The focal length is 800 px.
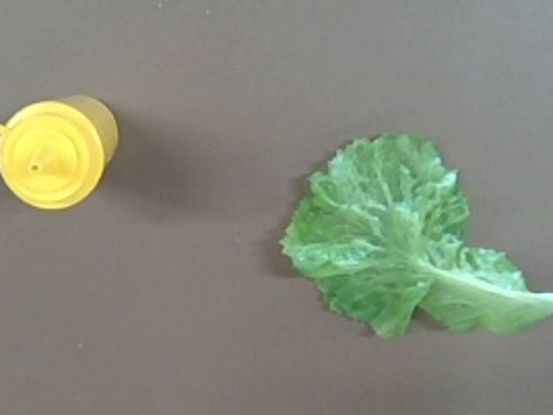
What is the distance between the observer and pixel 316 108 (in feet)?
1.656

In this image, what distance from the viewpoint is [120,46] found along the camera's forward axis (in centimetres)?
48.3

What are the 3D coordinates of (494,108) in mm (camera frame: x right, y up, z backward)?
(131, 59, -519)

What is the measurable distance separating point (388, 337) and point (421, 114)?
0.141 meters

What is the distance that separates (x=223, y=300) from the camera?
0.516 metres

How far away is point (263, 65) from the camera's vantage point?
49.6 cm

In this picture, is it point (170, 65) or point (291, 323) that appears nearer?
point (170, 65)

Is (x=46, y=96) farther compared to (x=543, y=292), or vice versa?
(x=543, y=292)

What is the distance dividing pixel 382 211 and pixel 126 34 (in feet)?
0.615

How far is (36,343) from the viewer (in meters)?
0.503

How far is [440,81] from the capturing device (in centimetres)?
51.2

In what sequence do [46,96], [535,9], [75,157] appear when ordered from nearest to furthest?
[75,157], [46,96], [535,9]

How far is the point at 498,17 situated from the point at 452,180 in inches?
3.92

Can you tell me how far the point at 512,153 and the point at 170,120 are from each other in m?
0.214

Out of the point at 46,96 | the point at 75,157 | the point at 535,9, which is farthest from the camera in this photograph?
the point at 535,9

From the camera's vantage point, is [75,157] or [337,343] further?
[337,343]

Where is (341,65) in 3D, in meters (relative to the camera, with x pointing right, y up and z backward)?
(0.037, 0.084, -0.503)

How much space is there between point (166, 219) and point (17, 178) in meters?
0.167

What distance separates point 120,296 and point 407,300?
182 mm

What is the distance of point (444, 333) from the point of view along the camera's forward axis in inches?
21.20

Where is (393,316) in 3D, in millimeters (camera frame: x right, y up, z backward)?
(73, -71, -517)

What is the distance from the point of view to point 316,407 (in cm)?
53.5

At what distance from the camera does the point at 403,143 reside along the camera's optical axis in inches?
19.92
